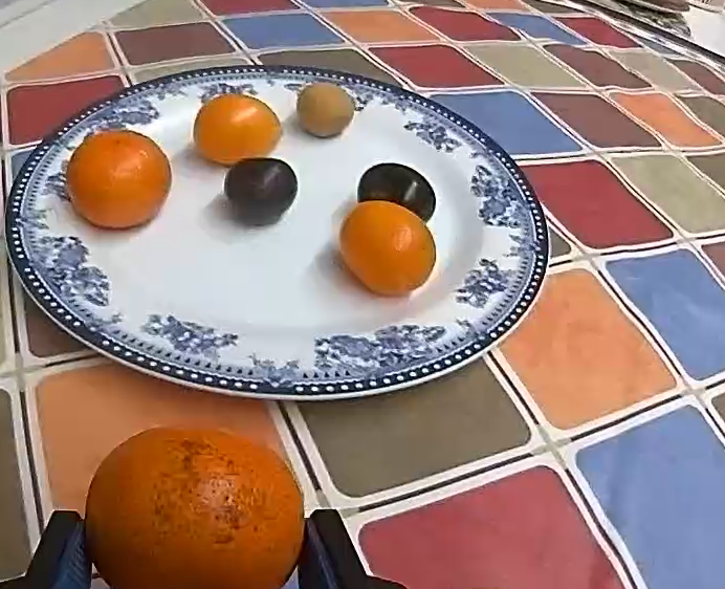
Prompt: please estimate depth for pixel x=268, y=27
No need to be exact. Use a full sentence.
Response: From the viewpoint of this photo, pixel x=268, y=27 is 0.42 meters away.

Prompt: what depth is pixel x=614, y=199 at
No need to be exact. Use a full sentence.
Response: As far as I can tell, pixel x=614, y=199 is 0.32 meters from the camera.

Prompt: Less than 0.5 meters between the lens and pixel x=666, y=506? True or false?
Response: true

Prompt: I need the actual distance from pixel x=614, y=199 to pixel x=661, y=473, not the on-screen one. No need to be exact. Use a full sentence.
Response: A straight line from pixel x=614, y=199 to pixel x=661, y=473 would be 0.16 meters long.

